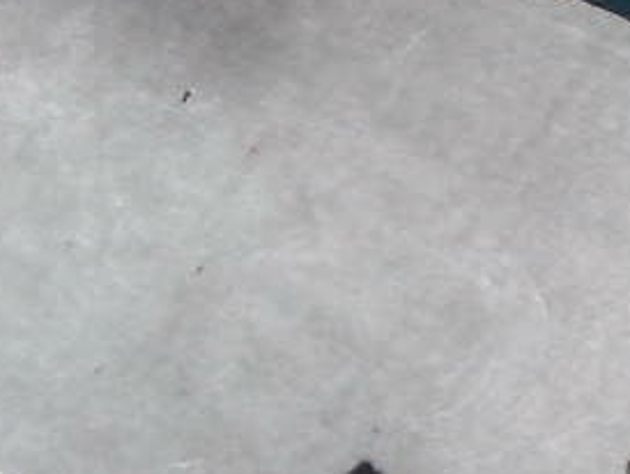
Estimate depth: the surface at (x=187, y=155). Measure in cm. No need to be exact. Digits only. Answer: 42
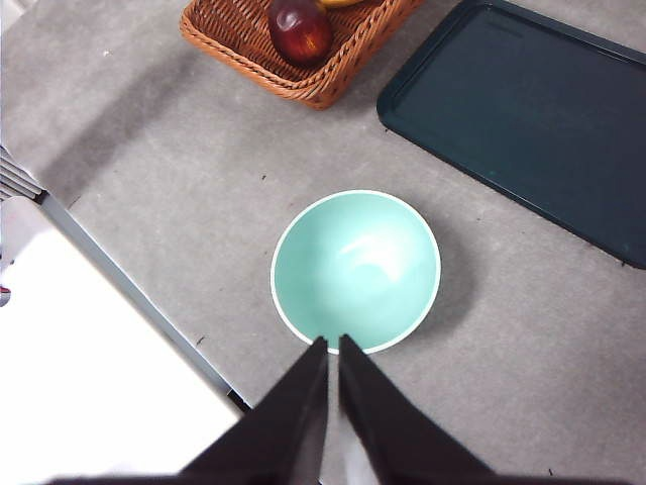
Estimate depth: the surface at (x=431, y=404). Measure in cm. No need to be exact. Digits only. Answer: 32
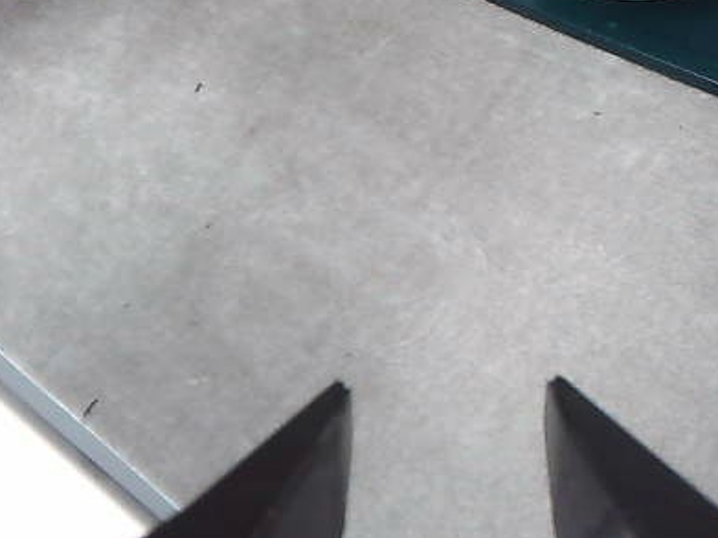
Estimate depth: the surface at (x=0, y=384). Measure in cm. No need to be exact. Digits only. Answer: 40
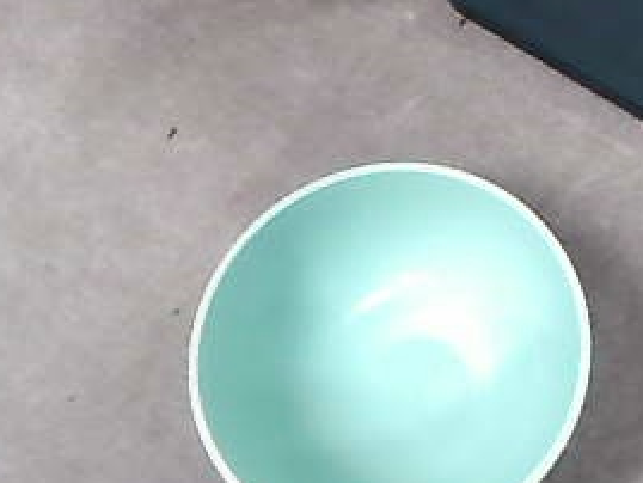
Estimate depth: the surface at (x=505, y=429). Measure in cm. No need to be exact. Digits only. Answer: 33
